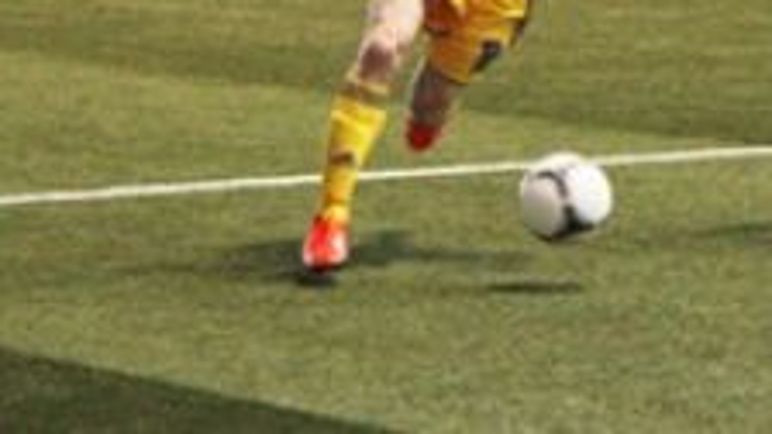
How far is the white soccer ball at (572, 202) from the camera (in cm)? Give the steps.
Opposite edges: (517, 197), (615, 197)
Actual size: about 27.2 cm
Apparent size = 615 - 517 = 98 px
Focal length: about 3830 px
Depth = focal length * actual size / apparent size = 3830 * 27.2 / 98 = 1063.0 cm
